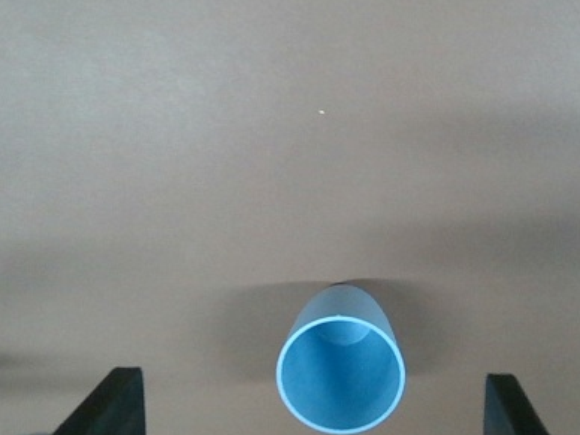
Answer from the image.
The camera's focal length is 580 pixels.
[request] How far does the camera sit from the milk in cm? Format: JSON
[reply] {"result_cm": null}
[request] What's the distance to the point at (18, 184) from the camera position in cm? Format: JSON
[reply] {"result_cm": 46.5}
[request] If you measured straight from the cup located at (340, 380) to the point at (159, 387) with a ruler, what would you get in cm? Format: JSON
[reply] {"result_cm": 15.5}
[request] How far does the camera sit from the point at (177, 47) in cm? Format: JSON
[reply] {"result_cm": 43.5}
